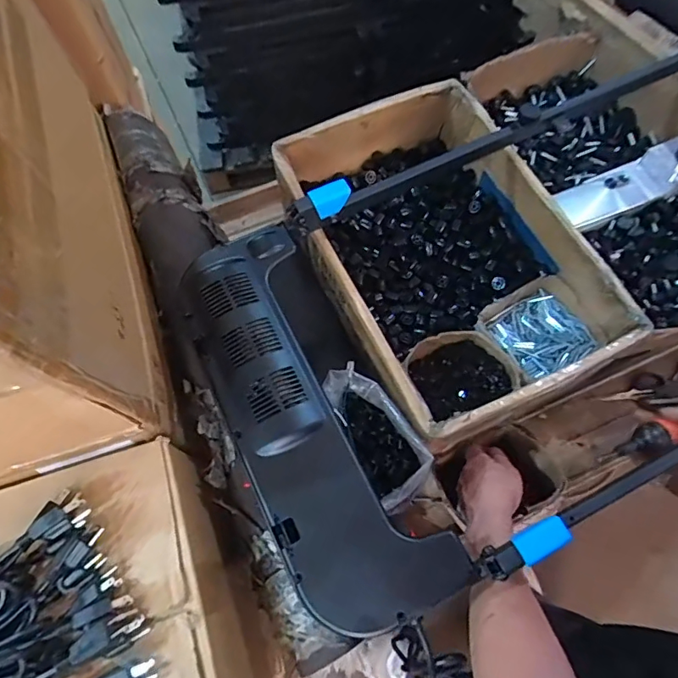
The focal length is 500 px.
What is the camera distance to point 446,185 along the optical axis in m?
0.88

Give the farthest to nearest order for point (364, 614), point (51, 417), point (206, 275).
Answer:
1. point (206, 275)
2. point (364, 614)
3. point (51, 417)

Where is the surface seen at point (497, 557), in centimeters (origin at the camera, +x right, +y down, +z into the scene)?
(15.5, 21.3, 48.7)

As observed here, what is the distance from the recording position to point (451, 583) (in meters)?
0.50

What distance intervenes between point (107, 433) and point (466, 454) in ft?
1.59

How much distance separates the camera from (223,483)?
58.4 cm

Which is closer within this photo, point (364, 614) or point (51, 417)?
point (51, 417)

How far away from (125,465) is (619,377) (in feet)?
2.51

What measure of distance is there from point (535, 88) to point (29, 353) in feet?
3.13

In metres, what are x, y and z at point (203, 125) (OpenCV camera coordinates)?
(-0.454, -0.719, 1.678)

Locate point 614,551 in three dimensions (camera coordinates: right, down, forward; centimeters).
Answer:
(75.9, 58.4, 137.4)

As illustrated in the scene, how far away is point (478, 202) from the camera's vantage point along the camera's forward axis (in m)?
0.86

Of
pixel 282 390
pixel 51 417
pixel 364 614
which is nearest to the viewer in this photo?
pixel 51 417

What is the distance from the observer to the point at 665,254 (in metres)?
0.83

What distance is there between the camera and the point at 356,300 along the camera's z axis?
26.55 inches

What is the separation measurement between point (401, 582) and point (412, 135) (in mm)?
726

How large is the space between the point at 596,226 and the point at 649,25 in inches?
13.61

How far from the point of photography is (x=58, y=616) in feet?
1.61

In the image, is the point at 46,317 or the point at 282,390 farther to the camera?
the point at 282,390

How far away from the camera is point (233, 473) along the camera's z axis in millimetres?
590

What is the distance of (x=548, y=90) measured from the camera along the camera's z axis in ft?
3.09

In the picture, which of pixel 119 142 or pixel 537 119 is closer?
pixel 537 119
